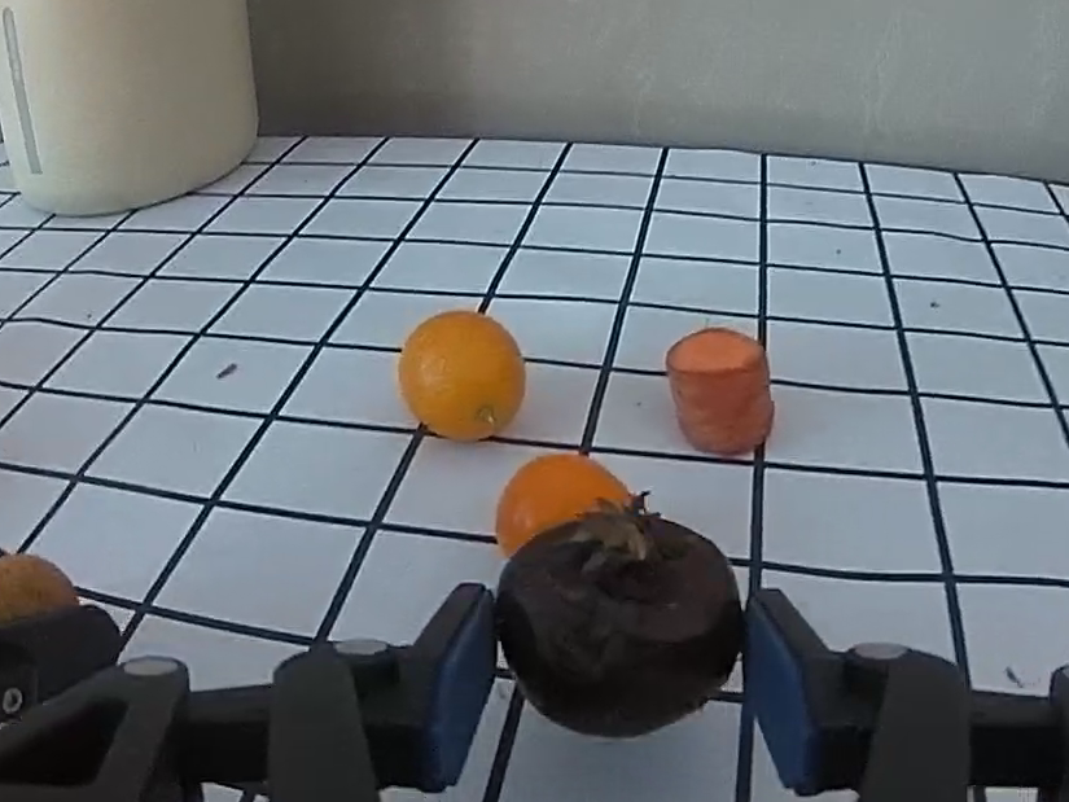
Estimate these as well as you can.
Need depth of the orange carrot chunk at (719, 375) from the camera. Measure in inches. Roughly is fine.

about 10 inches

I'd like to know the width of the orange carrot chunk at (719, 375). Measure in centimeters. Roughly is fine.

about 3 centimeters

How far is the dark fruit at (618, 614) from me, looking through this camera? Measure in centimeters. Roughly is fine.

about 14 centimeters

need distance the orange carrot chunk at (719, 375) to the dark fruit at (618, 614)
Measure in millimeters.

about 124 millimeters

